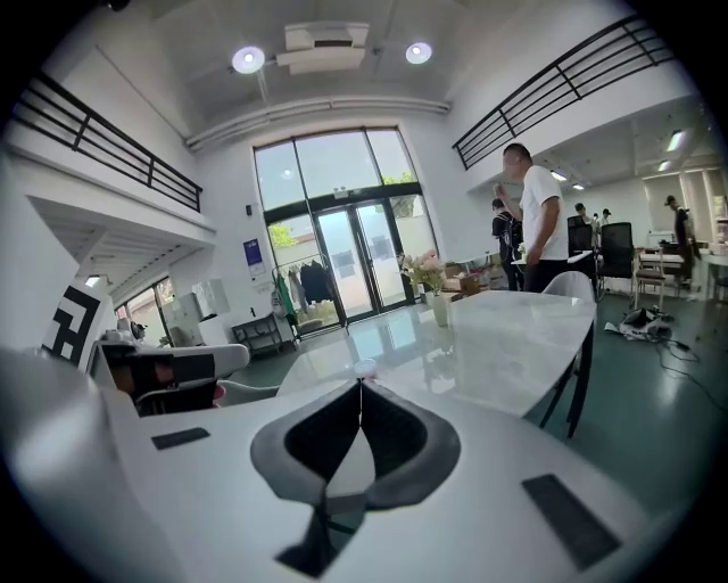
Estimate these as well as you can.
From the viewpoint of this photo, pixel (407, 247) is 3.57 m away.
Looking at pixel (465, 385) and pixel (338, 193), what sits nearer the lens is pixel (465, 385).
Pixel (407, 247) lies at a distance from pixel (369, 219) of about 1.02 m.
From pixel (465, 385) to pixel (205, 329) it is 3.52 m.
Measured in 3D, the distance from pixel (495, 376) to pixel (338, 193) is 3.75 m.
